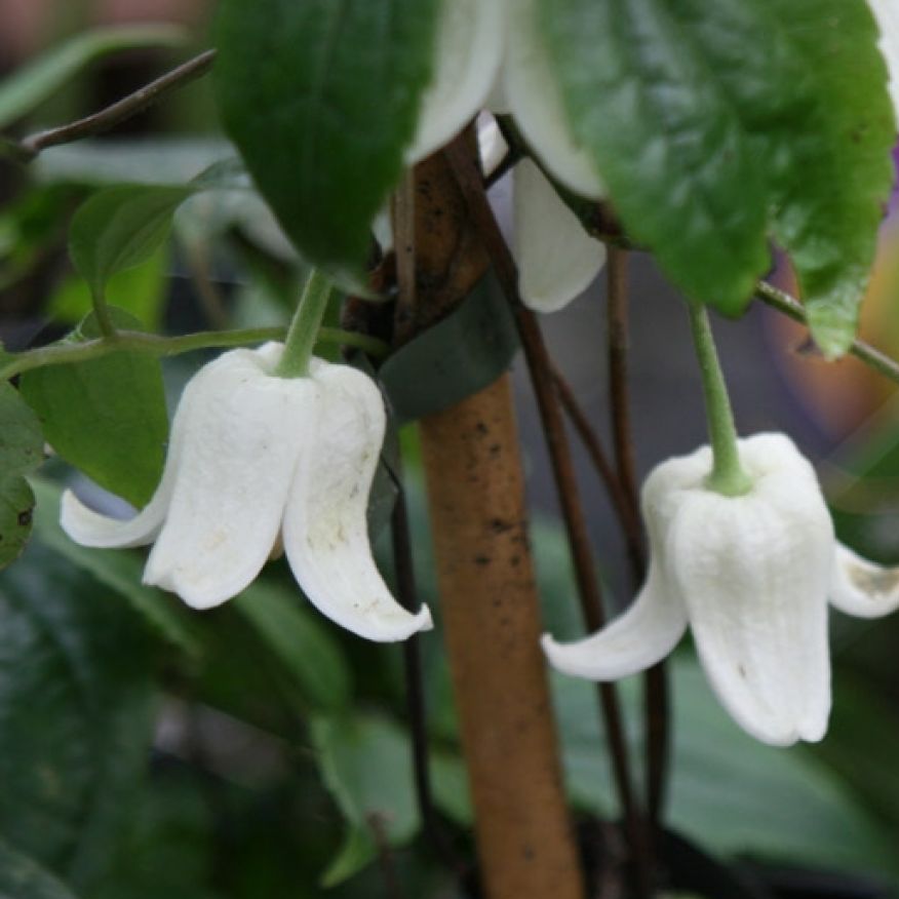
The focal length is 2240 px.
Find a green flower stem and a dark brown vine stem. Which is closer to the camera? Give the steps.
Green flower stem: pixel (717, 414), depth ≈ 19.8 cm
Dark brown vine stem: pixel (577, 548), depth ≈ 23.6 cm
Depths: 19.8 < 23.6
Answer: green flower stem
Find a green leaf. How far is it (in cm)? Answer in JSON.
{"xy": [734, 786], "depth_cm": 30.9}
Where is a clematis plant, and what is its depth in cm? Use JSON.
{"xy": [744, 579], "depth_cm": 19.5}
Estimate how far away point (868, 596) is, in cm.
21.1
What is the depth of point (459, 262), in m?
0.211
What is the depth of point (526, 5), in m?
0.168
